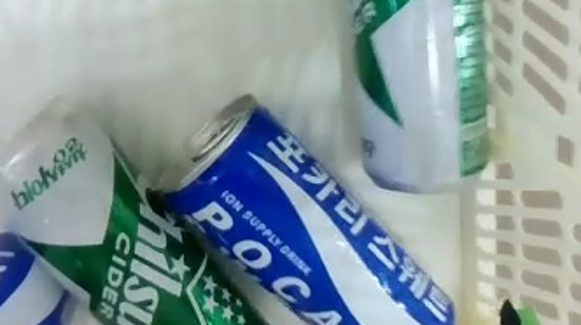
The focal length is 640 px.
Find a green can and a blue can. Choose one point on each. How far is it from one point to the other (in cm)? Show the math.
Green can: pixel (420, 4), depth ≈ 21.6 cm
Blue can: pixel (317, 243), depth ≈ 23.3 cm
Gap across the image ≈ 9.3 cm
Depth gap = 23.3 − 21.6 = 1.7 cm
Total distance = √(gap across the image² + depth gap²) = √(9.3² + 1.7²) = 9.5 cm
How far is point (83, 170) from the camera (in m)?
0.214
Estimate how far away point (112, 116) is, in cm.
25.5
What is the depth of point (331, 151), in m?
0.276
